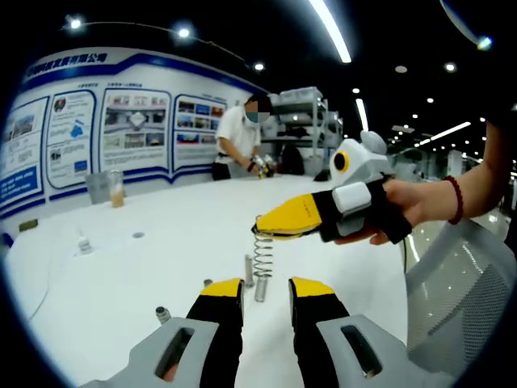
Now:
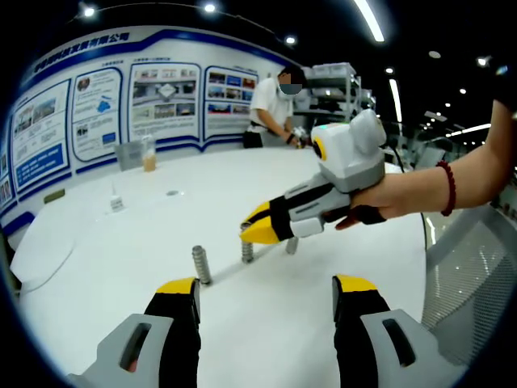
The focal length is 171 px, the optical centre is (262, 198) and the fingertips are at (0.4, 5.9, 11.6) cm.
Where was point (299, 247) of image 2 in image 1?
[267, 291]
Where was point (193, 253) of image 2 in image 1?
[157, 314]
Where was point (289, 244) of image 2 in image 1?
[257, 291]
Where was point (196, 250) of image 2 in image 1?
[160, 312]
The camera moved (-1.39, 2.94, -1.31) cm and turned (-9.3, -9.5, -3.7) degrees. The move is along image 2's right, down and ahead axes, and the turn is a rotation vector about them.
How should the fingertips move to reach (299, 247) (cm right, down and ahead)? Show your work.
Same point in image 1: (267, 291)
Lens distortion: too large to triangulate
Estimated depth ≈ 26.2 cm
Right of the camera ≈ 5.8 cm
Down from the camera ≈ 7.8 cm
From the fingertips = (right, down, depth) - fingertips = (5.8, 7.8, 26.2) - (0.4, 5.9, 11.6) = (5.4, 1.9, 14.6) cm
Between the fingers? no
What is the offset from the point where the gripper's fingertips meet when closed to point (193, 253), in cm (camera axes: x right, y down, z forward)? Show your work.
Same point in image 1: (157, 314)
Lens distortion: too large to triangulate
Estimated depth ≈ 16.2 cm
Right of the camera ≈ -7.2 cm
Down from the camera ≈ 5.8 cm
From the fingertips = (right, down, depth) - fingertips = (-7.2, 5.8, 16.2) - (0.4, 5.9, 11.6) = (-7.6, -0.1, 4.6) cm
Between the fingers? no
